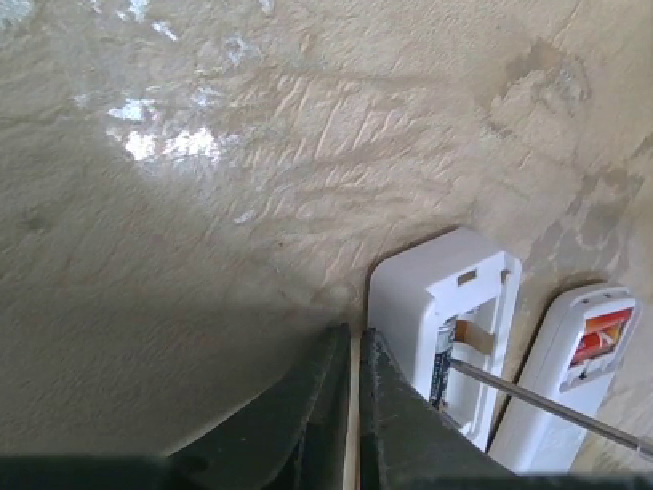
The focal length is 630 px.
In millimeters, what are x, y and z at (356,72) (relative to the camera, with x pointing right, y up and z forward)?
(6, 33, 120)

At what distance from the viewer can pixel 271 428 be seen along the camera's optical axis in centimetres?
8.8

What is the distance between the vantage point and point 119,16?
9.0 cm

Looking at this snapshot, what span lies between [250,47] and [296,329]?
6.4 cm

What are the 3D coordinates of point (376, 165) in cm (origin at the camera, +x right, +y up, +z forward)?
(1.1, 1.7, 13.4)

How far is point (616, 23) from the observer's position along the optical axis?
16.8 cm

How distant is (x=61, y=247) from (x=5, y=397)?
0.027 meters

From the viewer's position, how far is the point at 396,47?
0.123 meters

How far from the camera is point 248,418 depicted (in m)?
0.092

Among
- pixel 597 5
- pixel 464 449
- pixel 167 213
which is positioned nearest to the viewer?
pixel 464 449

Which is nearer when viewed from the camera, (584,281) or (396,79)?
(396,79)

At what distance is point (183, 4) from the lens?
0.094 meters

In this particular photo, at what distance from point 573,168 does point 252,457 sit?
14.8cm

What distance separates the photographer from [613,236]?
22.9cm

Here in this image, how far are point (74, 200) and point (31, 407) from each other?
0.038m

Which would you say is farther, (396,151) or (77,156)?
(396,151)

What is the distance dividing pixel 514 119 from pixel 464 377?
71mm

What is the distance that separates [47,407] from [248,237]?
4.5cm

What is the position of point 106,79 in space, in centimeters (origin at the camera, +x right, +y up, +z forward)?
(-3.1, 2.4, 9.3)

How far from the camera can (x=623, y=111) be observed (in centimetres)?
19.2

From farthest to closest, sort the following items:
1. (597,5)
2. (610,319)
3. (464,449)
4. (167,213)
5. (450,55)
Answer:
(610,319), (597,5), (450,55), (167,213), (464,449)

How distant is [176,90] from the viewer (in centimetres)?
10.0

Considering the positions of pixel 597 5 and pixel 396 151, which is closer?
pixel 396 151
